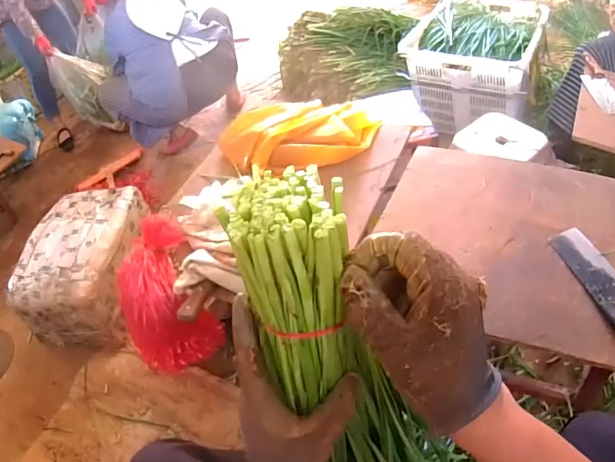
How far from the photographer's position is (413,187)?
92.0 cm

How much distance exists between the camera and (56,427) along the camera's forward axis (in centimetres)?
109.5

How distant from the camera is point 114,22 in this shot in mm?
1699

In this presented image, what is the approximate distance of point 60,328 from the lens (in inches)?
47.03

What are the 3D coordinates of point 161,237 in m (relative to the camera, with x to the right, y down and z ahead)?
(-0.287, 0.013, 0.896)

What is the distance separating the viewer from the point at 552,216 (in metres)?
0.786

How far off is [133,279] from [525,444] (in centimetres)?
79.3

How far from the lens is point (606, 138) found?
0.912 meters

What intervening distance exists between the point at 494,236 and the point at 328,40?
1.241 m

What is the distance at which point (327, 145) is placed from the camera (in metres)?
1.023

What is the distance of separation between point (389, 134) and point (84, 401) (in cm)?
108.7

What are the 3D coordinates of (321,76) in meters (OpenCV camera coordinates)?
(0.059, -0.591, 1.738)

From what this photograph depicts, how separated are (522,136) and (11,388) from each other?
5.700 ft

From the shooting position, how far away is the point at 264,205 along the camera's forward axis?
300 millimetres

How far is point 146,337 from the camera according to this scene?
90.1cm

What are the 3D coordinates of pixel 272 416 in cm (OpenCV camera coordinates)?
(-2.5, 14.0, 33.7)
